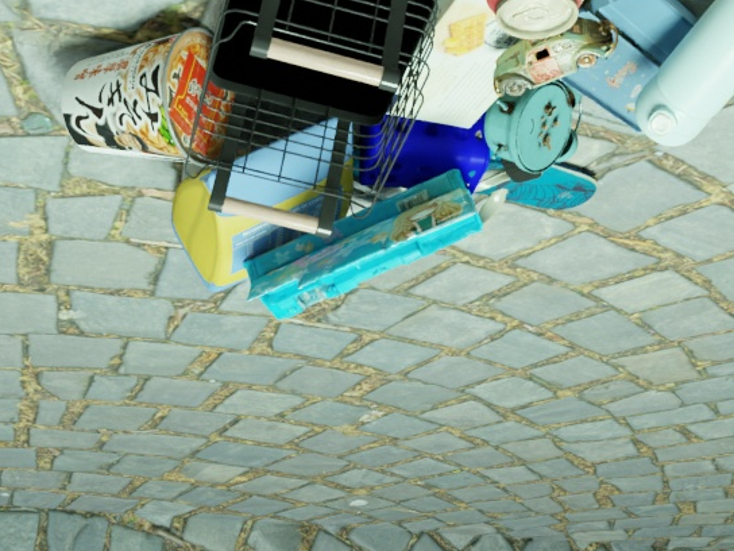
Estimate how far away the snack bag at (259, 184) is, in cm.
119.6
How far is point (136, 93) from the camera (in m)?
1.058
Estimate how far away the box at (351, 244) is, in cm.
116.8
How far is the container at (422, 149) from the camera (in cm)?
122.0
